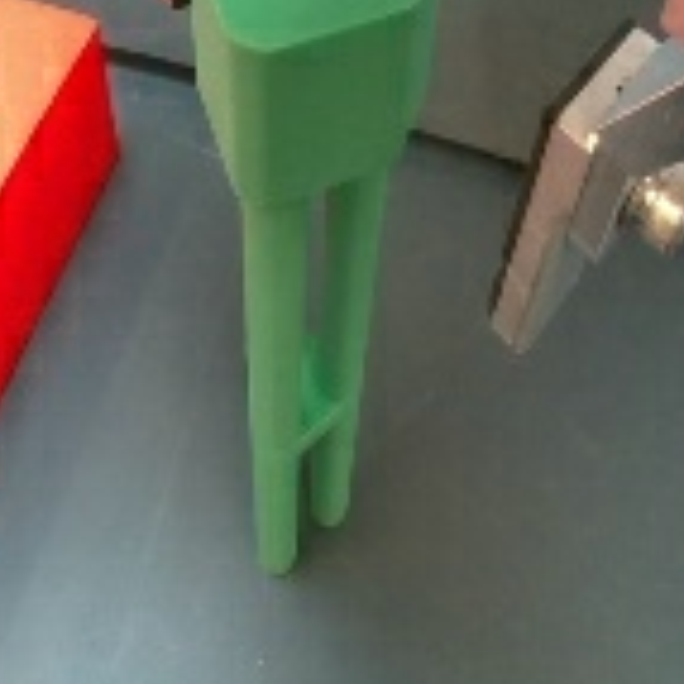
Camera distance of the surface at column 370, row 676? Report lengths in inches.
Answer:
8.6 in
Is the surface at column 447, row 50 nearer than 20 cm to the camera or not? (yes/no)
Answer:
No
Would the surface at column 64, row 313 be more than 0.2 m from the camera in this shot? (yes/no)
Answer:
Yes
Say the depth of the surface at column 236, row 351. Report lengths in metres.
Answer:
0.262 m
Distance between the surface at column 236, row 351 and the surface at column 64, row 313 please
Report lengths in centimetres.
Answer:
6.4 cm
